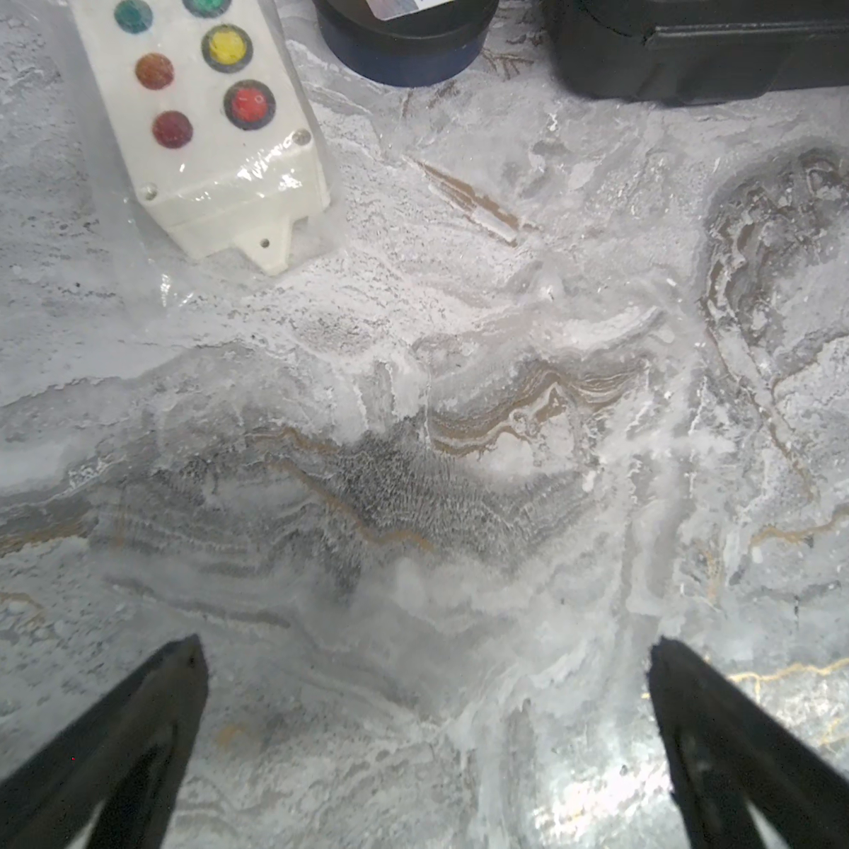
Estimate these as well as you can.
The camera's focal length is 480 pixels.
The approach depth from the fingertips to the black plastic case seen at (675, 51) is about 5.8 in.
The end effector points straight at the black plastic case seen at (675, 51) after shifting 3.6 in right and 4.6 in up.
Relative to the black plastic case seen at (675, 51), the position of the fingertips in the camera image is lower.
